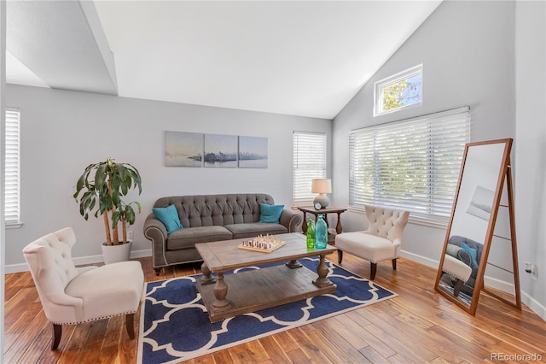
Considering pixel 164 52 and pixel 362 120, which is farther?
pixel 362 120

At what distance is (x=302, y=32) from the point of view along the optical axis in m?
3.34

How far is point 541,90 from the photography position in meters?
2.37

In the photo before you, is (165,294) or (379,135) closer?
(165,294)

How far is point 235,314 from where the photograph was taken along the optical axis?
7.70ft

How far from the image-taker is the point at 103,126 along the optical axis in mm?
3855

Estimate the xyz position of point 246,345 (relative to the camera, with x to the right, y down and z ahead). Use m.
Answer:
(-0.19, 1.22, 1.96)

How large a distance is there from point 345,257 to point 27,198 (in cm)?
451

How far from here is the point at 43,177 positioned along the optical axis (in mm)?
3570

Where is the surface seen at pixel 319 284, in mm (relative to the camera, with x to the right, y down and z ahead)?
(497, 1091, 2807)

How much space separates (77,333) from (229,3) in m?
3.36

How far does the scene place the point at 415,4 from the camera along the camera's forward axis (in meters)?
3.29

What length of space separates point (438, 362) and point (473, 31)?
3.49 meters

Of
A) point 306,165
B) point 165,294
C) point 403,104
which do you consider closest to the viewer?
point 165,294

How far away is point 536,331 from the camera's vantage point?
2121mm

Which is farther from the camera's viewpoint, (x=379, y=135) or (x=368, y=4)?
(x=379, y=135)

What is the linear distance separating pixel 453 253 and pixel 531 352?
102cm

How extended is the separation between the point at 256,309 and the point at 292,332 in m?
0.43

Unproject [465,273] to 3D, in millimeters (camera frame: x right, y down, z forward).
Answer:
(1885, 898, 2570)

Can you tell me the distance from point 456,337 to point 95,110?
4.93 meters

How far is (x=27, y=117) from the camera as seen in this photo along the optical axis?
3488 mm

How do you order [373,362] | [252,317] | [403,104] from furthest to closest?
1. [403,104]
2. [252,317]
3. [373,362]

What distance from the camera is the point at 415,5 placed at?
3297 millimetres
